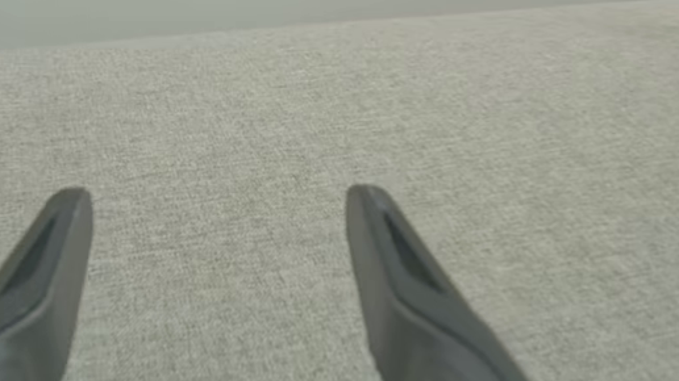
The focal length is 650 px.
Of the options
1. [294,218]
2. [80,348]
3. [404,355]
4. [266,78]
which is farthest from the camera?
[266,78]

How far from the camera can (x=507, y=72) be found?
0.964ft

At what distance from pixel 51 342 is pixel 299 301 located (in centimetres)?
9.5

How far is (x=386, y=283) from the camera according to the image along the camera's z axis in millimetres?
85

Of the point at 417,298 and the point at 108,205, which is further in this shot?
the point at 108,205

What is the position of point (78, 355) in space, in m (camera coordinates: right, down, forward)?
(-0.060, 0.039, 0.141)

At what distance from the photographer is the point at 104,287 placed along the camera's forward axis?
0.517 feet

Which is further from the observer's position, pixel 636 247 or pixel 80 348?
pixel 636 247

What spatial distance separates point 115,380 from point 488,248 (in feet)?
0.36

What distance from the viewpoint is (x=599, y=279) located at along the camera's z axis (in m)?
0.19

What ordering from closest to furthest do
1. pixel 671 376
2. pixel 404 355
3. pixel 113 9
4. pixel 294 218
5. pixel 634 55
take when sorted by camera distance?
pixel 404 355
pixel 671 376
pixel 294 218
pixel 634 55
pixel 113 9

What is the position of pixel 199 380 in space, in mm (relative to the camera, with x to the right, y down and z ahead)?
(-31, 43, 142)

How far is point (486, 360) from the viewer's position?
0.251 feet

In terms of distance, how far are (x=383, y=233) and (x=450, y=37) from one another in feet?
0.84

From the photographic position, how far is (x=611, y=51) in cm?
33.0

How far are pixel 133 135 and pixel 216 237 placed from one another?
0.06 meters

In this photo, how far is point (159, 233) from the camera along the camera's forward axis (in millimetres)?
177

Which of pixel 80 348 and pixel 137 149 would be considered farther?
pixel 137 149

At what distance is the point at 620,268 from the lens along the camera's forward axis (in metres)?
0.20

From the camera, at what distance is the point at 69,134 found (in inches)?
8.23

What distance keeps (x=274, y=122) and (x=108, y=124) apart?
0.06 m

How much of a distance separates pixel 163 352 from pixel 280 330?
0.03 metres

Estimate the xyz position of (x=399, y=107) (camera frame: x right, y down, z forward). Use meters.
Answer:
(0.022, -0.032, 0.253)
